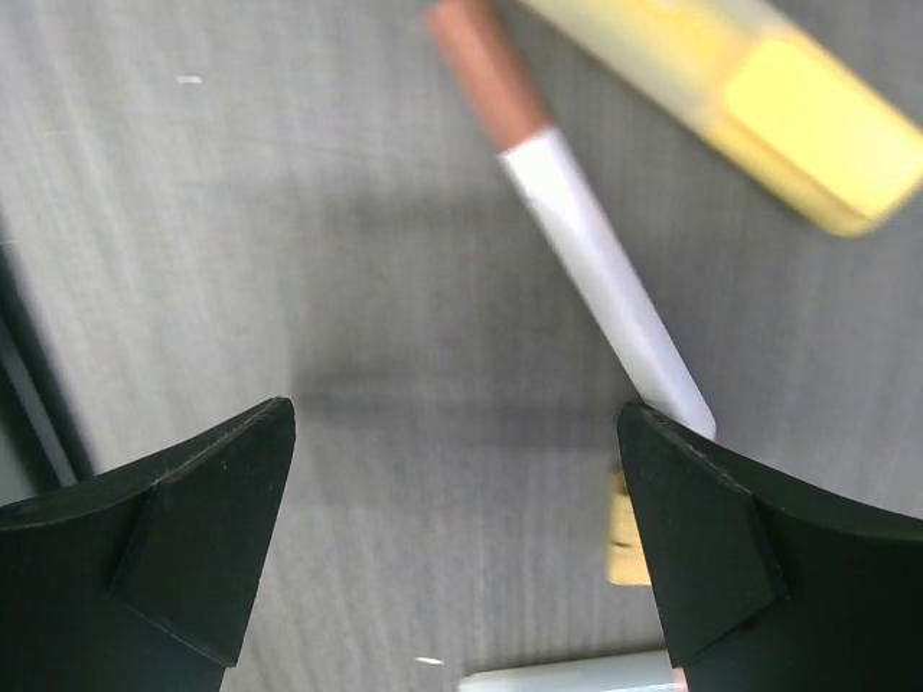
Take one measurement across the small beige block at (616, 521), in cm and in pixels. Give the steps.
True size: about 2.9 cm
Endpoints: (608, 482), (629, 585)
Size in pixels = sqrt((629 - 608)^2 + (585 - 482)^2) = 105 px
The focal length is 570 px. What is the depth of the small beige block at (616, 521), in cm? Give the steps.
Depth = focal length * true size / size in pixels = 570 * 2.9 / 105 = 15.7 cm
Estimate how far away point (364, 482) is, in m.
0.166
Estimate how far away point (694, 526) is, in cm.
10.1
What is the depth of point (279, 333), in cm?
14.7
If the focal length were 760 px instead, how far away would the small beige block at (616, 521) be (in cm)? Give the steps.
Depth = focal length * true size / size in pixels = 760 * 2.9 / 105 = 21.0 cm
